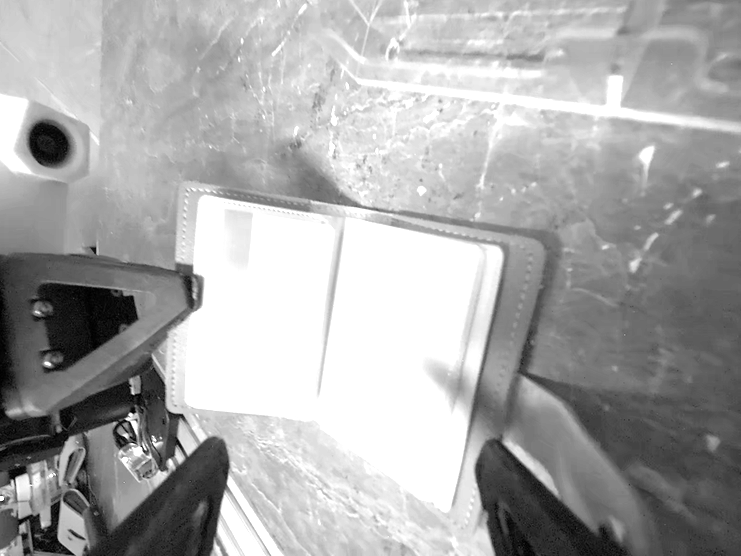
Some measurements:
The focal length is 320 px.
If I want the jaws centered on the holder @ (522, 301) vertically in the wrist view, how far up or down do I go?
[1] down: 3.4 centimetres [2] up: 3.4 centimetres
2

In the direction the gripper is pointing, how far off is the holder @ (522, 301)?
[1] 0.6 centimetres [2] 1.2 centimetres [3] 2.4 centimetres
3

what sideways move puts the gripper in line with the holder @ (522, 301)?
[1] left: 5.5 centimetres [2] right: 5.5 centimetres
2

